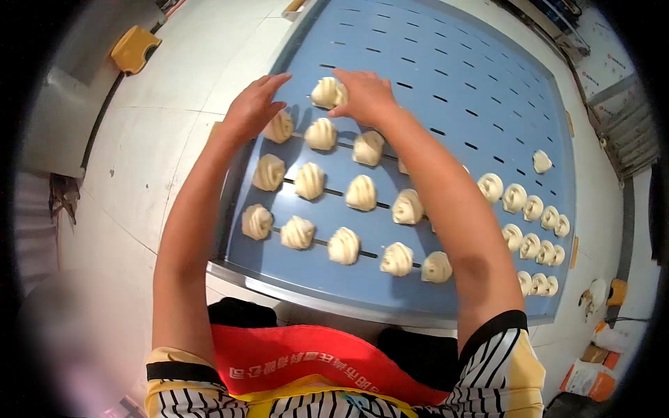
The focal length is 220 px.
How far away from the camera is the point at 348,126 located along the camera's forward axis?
0.41 meters

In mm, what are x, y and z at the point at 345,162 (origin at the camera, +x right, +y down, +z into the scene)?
(9, -93, 407)

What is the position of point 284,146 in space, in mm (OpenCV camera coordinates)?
(-113, -130, 405)

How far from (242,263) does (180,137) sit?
0.65m

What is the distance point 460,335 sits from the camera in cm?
17.7

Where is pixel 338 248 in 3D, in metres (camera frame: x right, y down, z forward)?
(-0.005, 0.061, 0.349)

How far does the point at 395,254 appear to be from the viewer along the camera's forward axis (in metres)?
0.35

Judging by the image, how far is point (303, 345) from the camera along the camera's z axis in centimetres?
32.8

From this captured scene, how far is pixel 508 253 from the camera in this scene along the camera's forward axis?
173mm

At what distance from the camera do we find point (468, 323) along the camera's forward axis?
0.562 ft

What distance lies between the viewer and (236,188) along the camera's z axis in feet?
1.27

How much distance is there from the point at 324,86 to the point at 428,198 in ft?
0.97

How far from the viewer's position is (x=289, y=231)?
34.7cm

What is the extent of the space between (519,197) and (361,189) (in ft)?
1.24

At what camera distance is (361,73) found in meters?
0.30
